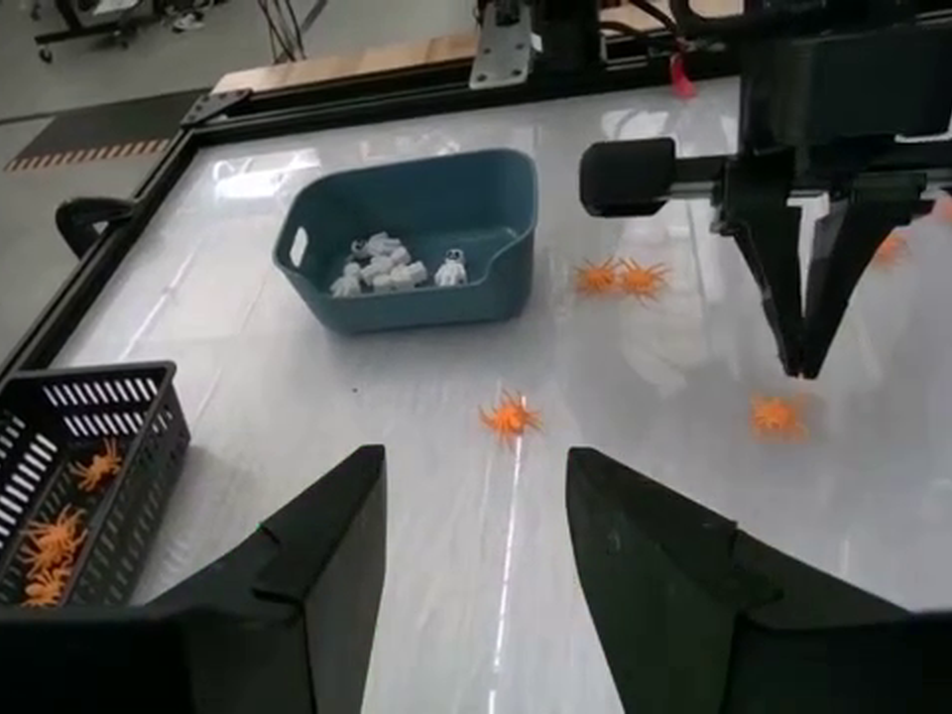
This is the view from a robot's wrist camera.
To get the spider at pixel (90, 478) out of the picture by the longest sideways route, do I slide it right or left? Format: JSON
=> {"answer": "right"}
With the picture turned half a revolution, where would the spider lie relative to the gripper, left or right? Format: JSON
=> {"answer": "right"}
